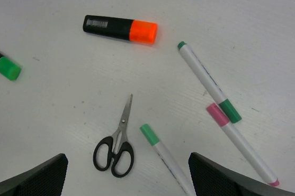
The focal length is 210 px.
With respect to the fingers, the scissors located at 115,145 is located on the left.
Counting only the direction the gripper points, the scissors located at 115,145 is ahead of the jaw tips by 0.090 m.
